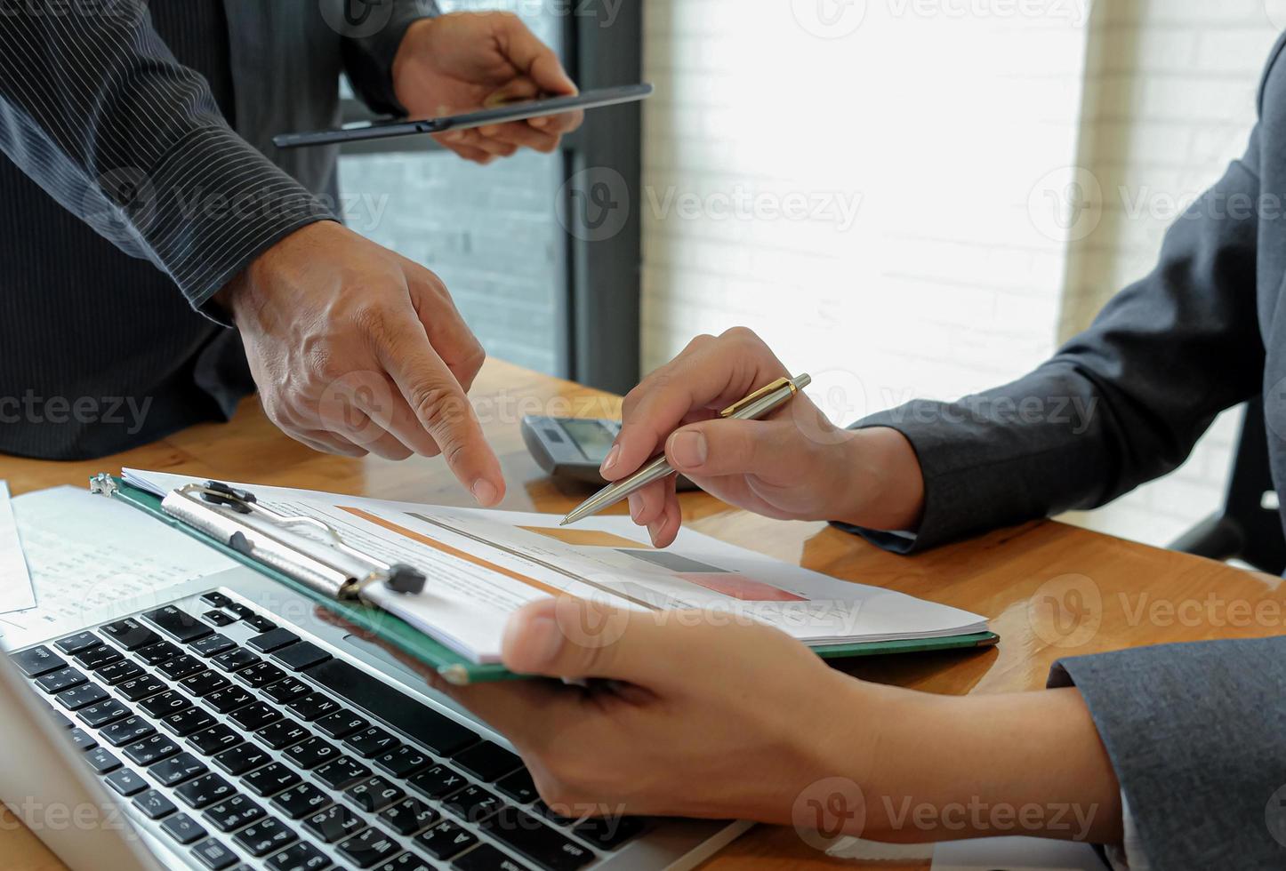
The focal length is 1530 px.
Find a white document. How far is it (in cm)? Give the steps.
Pixel: (594, 571)
Edges: (124, 475), (980, 623)
Apparent size = sqrt((980 - 124)^2 + (623 - 475)^2) = 869 px
Actual size ≈ 37.0 cm
Depth = focal length * actual size / apparent size = 1530 * 37.0 / 869 = 65.1 cm
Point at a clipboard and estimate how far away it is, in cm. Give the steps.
Pixel: (360, 570)
Edges: (90, 486), (997, 640)
Apparent size = sqrt((997 - 90)^2 + (640 - 486)^2) = 920 px
Actual size ≈ 34.2 cm
Depth = focal length * actual size / apparent size = 1530 * 34.2 / 920 = 56.9 cm
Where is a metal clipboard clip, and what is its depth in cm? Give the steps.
Pixel: (287, 542)
Edges: (169, 493), (418, 591)
Apparent size = sqrt((418 - 169)^2 + (591 - 493)^2) = 268 px
Actual size ≈ 10.2 cm
Depth = focal length * actual size / apparent size = 1530 * 10.2 / 268 = 58.2 cm
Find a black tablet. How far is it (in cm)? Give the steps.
Pixel: (469, 120)
Edges: (273, 143), (651, 91)
Apparent size = sqrt((651 - 273)^2 + (143 - 91)^2) = 382 px
Actual size ≈ 22.4 cm
Depth = focal length * actual size / apparent size = 1530 * 22.4 / 382 = 89.7 cm
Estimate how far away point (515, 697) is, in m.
0.53
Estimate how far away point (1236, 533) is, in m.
1.14
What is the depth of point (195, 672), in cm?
63.3
